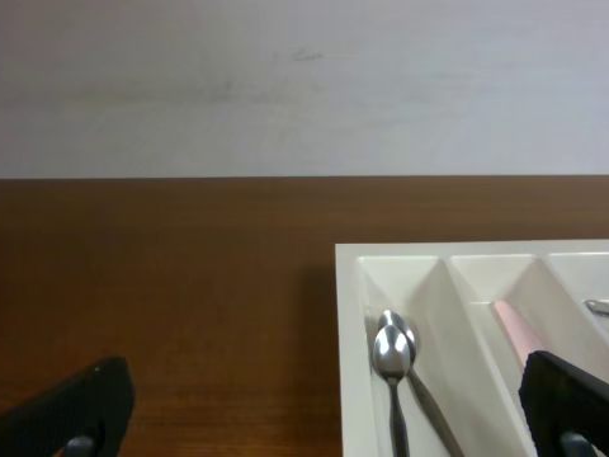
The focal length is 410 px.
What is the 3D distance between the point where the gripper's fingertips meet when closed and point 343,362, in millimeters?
159

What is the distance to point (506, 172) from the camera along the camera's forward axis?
593mm

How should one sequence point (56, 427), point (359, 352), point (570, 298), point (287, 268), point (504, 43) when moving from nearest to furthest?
point (56, 427) < point (359, 352) < point (570, 298) < point (287, 268) < point (504, 43)

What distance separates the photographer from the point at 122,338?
0.35m

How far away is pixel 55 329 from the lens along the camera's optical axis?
0.36 m

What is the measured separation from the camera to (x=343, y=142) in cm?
59.0

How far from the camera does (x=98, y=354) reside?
1.096ft

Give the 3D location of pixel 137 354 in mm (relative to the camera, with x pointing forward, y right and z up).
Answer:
(331, -131, -99)

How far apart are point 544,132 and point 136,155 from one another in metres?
0.59

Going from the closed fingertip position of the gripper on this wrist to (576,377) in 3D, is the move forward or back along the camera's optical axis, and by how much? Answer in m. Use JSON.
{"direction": "back", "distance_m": 0.021}

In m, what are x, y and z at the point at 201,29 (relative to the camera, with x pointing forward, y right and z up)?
(0.535, -0.132, 0.255)

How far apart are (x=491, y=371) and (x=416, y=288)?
12.0 centimetres

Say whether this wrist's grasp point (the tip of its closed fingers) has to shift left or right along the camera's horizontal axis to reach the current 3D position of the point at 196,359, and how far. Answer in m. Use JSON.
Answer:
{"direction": "left", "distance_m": 0.088}

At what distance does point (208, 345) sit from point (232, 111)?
0.36m

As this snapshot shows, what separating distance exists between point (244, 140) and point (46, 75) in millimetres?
276

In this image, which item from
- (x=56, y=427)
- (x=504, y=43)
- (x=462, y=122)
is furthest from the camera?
(x=462, y=122)

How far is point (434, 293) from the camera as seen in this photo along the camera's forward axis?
335 mm

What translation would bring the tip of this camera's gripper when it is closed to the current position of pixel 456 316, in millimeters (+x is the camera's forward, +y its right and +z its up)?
(200, 106, -31)

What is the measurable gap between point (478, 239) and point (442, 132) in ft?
0.63

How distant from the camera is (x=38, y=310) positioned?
0.39 m

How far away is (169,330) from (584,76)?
1.942 ft

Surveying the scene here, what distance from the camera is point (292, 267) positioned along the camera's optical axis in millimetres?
423

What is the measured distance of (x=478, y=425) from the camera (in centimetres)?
23.7

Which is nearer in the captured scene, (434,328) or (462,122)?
(434,328)

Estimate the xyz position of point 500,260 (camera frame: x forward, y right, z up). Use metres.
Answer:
(0.339, 0.166, -0.027)

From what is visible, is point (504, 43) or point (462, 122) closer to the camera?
point (504, 43)

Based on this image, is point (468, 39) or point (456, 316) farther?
point (468, 39)
